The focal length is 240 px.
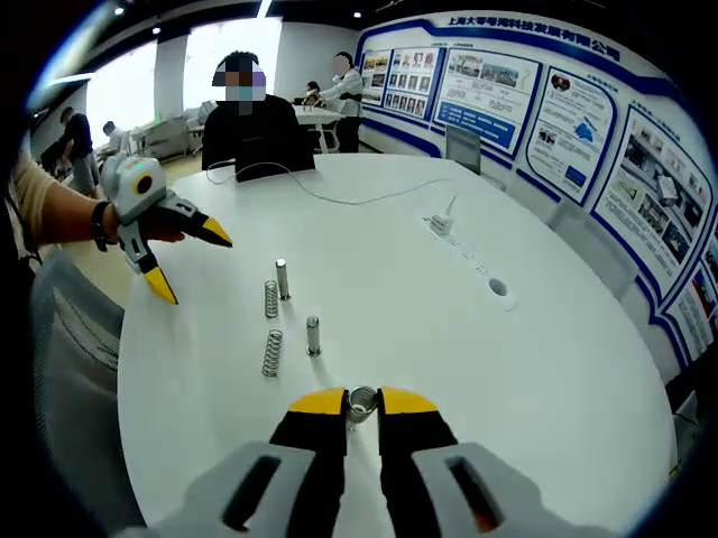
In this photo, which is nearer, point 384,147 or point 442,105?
point 442,105

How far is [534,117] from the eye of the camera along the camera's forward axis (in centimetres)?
125.4

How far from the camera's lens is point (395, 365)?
24.6cm

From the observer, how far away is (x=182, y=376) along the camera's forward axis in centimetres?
18.5

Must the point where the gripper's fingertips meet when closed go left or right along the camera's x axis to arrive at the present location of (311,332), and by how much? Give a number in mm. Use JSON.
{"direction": "left", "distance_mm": 52}

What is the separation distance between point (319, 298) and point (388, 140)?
3.611 metres

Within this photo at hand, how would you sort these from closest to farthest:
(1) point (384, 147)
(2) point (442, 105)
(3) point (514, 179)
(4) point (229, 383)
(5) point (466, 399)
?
1. (4) point (229, 383)
2. (5) point (466, 399)
3. (3) point (514, 179)
4. (2) point (442, 105)
5. (1) point (384, 147)

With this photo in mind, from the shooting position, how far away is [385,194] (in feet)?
1.810

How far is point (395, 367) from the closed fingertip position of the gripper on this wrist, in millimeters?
129

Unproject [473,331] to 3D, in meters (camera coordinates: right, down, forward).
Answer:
(0.152, 0.075, 0.295)

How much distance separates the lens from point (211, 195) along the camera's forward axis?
0.462m

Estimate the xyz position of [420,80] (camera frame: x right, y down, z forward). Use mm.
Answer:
(726, -2530, 2184)

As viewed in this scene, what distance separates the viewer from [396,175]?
672mm

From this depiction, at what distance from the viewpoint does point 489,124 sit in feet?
5.561

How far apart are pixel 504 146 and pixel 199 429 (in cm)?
250.9

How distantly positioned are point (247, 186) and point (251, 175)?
2.18 inches

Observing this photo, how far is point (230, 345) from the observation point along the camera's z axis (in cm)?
22.7

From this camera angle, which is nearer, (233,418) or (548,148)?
(233,418)

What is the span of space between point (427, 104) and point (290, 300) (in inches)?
120.31

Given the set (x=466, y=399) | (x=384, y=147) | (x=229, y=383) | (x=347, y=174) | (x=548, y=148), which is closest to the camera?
(x=229, y=383)

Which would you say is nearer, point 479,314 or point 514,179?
point 479,314

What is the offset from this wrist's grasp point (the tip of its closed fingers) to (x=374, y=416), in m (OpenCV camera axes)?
(0.006, 0.074, 0.077)

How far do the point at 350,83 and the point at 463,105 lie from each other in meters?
1.200

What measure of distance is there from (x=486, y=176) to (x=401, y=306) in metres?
2.249

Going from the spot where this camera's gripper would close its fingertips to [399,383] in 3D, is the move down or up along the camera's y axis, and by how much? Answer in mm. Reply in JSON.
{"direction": "down", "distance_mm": 51}

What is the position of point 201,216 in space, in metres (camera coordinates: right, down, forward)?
(-0.204, -0.076, 0.240)

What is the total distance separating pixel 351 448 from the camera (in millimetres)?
175
